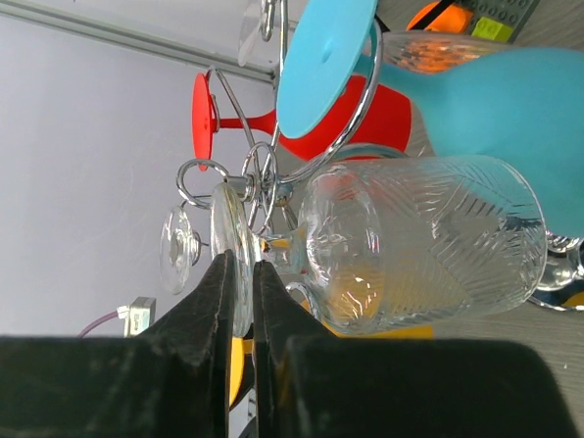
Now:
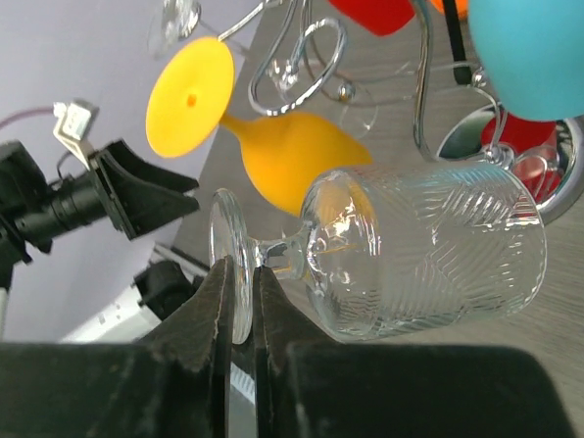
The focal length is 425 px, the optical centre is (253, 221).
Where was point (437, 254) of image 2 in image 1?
moved
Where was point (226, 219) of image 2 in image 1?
moved
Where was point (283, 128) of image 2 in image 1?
hidden
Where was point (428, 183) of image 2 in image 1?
moved
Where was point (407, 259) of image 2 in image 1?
moved
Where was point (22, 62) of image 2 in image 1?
[83, 260]
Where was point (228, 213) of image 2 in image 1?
moved
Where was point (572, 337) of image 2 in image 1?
out of view
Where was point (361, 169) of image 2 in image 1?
moved
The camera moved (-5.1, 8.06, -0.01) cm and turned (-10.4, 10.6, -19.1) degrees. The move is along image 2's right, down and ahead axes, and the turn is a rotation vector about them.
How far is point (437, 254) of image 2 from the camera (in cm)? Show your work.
In image 1: it moved, so can't triangulate
Depth ≈ 14.4 cm
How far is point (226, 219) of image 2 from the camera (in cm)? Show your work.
In image 1: it moved, so can't triangulate
Depth ≈ 14.9 cm
